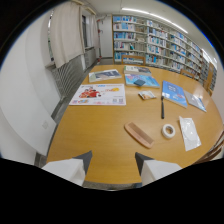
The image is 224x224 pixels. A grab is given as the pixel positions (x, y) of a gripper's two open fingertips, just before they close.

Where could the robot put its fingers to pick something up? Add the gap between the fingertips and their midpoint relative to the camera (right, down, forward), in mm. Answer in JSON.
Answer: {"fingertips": [[161, 125], [174, 138]], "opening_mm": 88, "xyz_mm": [244, 83, 317]}

